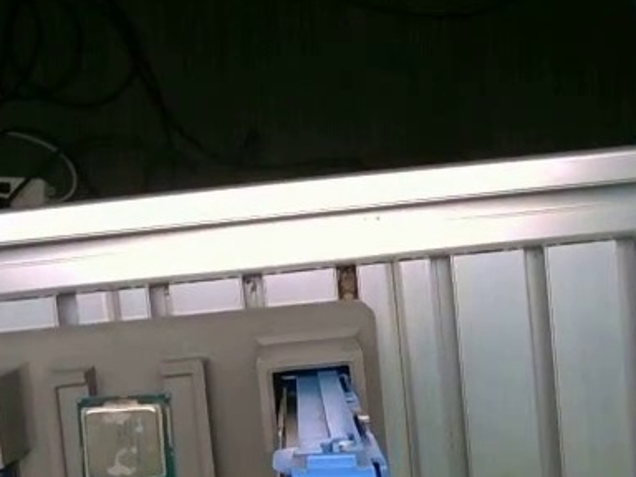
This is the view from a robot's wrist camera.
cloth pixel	No cloth in view
pixel (472, 130) camera distance (centimeters)	111
processor (x, y)	(128, 441)
dist pixel (438, 345) to pixel (72, 222) (centimeters)	16
